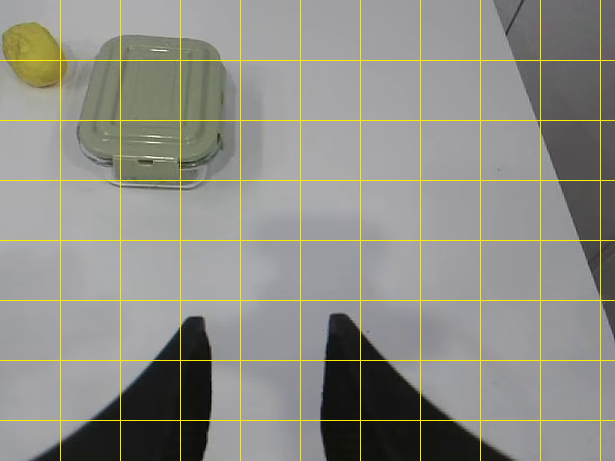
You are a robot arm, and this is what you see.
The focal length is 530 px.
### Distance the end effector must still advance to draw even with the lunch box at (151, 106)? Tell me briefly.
31.2 centimetres along the approach axis.

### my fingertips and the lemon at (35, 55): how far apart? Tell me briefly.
About 43.4 centimetres.

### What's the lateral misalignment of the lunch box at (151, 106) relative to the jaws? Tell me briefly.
Probably 8.0 centimetres left.

